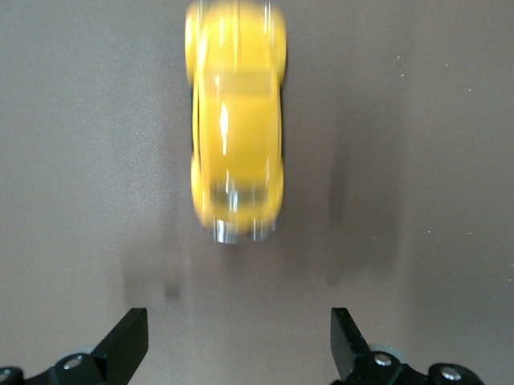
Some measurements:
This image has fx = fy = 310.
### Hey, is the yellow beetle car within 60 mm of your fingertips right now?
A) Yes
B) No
B)

